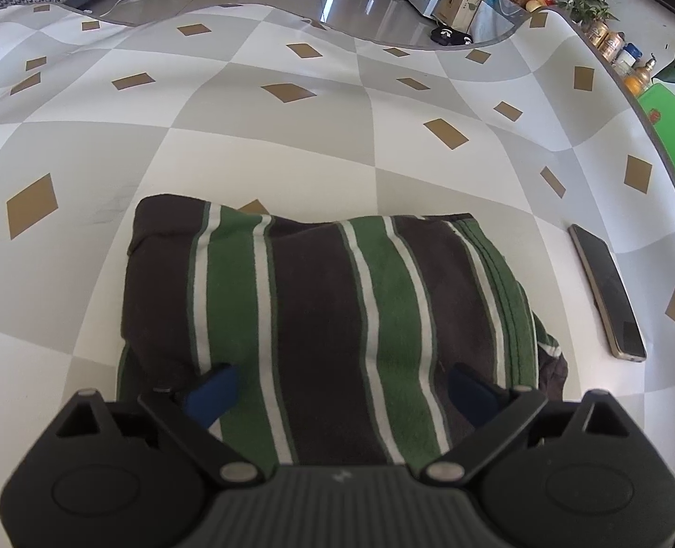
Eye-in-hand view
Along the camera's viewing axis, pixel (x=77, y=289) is 0.163m out.
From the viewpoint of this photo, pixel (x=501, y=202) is 0.311m away.
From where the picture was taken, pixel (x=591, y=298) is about 0.285m away.
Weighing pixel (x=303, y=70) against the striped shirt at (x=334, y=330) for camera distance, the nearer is the striped shirt at (x=334, y=330).
